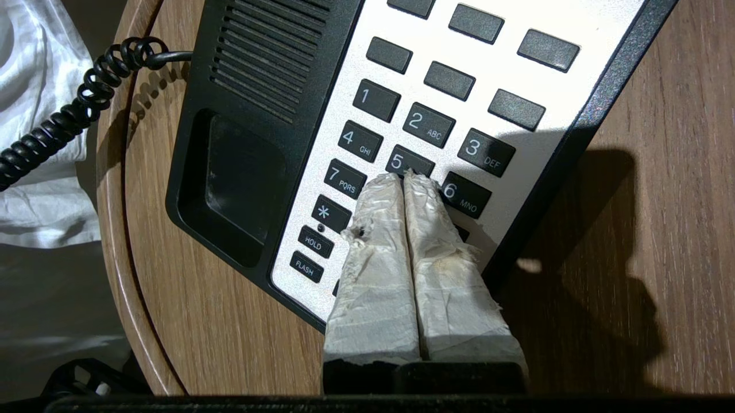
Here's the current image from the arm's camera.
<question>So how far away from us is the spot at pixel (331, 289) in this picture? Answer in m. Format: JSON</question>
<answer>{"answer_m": 0.140}</answer>
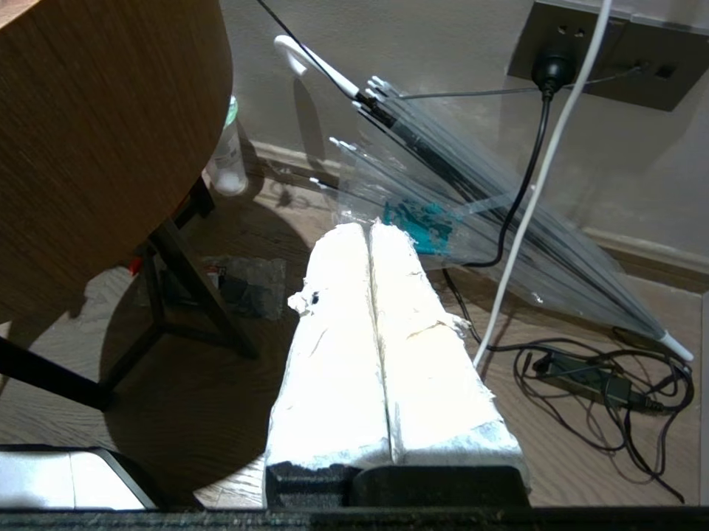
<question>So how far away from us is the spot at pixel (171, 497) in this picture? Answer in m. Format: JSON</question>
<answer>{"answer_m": 0.627}</answer>
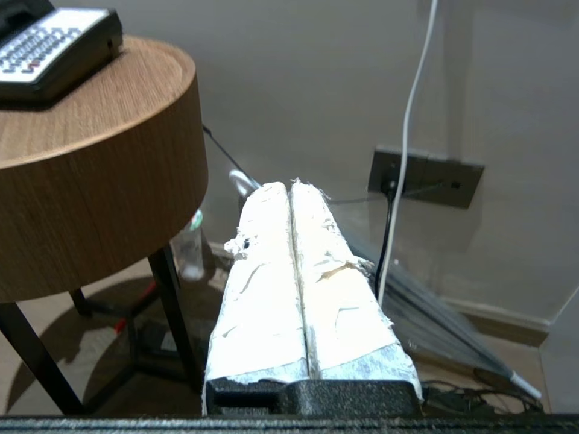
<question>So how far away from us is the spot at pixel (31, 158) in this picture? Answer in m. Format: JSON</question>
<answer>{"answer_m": 0.288}</answer>
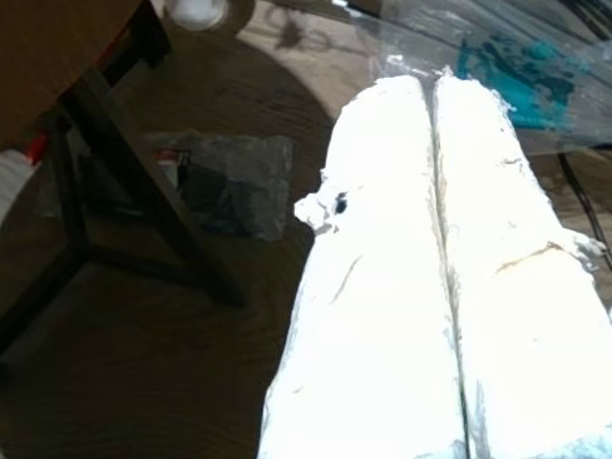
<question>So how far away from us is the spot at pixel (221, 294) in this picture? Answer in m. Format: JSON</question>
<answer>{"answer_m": 0.695}</answer>
